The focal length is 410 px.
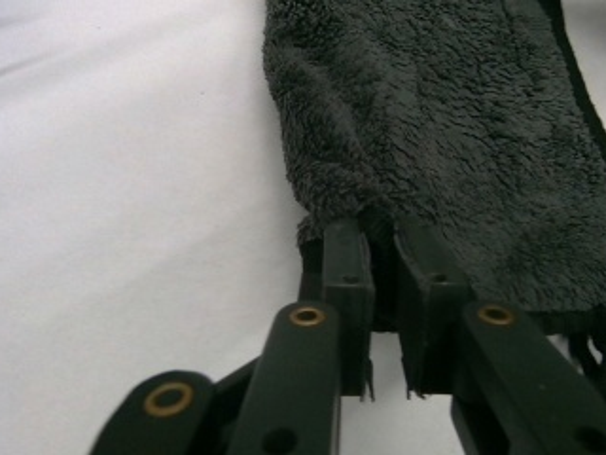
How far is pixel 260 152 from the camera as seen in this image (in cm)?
16.4

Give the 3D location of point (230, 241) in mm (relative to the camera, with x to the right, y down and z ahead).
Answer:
(-25, 5, 148)

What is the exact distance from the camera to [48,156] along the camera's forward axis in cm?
15.3

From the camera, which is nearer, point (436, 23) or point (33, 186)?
point (33, 186)

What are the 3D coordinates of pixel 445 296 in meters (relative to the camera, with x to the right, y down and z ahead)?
(0.026, 0.013, 0.073)

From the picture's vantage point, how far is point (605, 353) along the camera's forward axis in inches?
5.28

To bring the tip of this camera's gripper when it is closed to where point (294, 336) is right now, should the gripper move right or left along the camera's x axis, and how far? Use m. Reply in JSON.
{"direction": "left", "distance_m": 0.020}

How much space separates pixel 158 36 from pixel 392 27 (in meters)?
0.103

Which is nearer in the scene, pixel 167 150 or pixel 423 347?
pixel 423 347

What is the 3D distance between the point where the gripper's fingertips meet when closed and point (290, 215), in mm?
50

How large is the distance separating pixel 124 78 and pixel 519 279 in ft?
0.548

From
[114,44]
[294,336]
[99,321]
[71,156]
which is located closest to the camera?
[294,336]

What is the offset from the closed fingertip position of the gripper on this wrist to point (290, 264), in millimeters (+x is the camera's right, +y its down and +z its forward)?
(-23, 6, 34)

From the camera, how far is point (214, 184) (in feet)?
0.512

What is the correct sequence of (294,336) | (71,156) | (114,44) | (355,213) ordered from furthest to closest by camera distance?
(114,44) > (71,156) > (355,213) > (294,336)

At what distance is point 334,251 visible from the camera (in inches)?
3.47

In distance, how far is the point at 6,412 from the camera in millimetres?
121

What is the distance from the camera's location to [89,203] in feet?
0.485

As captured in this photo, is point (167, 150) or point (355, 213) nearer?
point (355, 213)

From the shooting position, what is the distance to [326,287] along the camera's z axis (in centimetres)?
7.6

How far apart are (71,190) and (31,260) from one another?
27 mm

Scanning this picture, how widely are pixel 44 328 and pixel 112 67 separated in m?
0.104

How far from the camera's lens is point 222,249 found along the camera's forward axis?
0.147 metres

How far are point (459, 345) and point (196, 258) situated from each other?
98mm

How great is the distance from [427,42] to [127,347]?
173 mm

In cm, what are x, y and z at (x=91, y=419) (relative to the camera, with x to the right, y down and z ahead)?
(-6.0, 5.5, 12.2)

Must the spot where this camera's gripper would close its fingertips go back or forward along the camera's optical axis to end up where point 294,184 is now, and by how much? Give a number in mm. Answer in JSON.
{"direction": "forward", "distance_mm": 32}
